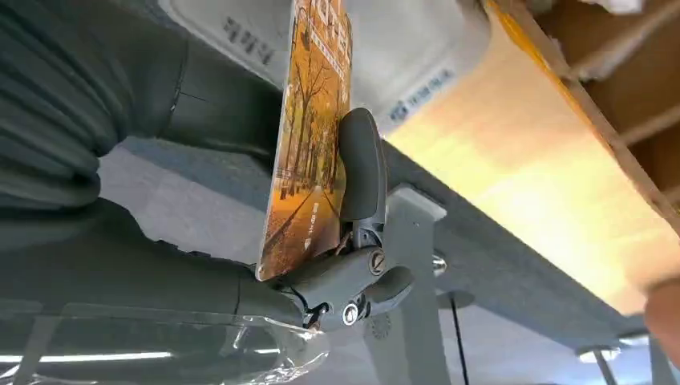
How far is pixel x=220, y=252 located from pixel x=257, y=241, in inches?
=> 10 inches
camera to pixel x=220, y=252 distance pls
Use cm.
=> 187 centimeters
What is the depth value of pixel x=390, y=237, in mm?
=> 1329 millimeters
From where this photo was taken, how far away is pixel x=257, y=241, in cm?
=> 177 centimeters
